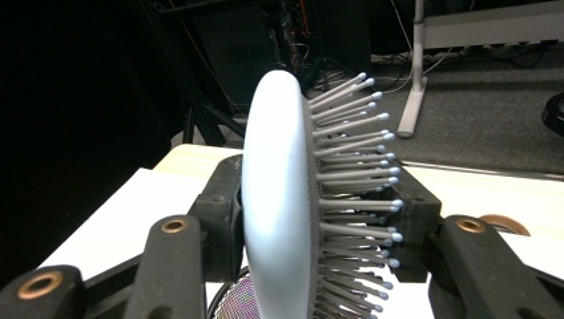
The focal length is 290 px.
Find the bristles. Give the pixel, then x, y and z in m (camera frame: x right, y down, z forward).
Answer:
(359, 173), at (0.023, 0.004, 0.085)

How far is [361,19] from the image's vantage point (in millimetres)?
1392

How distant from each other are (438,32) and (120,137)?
147.3cm

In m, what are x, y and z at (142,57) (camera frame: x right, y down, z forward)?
(-0.587, -0.436, 1.223)

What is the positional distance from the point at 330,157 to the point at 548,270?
27.4 centimetres

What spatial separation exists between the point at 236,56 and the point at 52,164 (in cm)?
89.0

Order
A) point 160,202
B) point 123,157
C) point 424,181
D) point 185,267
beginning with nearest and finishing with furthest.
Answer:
point 185,267
point 424,181
point 160,202
point 123,157

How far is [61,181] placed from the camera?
1.03 metres

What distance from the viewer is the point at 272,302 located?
0.08 m

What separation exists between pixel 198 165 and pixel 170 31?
93.9 centimetres

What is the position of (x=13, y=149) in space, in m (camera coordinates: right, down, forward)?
(-0.842, -0.033, 0.904)

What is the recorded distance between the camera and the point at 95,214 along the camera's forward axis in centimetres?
46.1

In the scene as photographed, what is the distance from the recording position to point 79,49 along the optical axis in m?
1.01

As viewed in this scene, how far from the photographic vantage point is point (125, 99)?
3.927ft

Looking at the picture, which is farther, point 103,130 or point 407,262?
point 103,130

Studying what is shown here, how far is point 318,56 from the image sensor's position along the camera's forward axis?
1.87 metres

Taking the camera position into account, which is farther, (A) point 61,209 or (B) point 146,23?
(B) point 146,23

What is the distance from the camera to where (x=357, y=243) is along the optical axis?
8.4cm
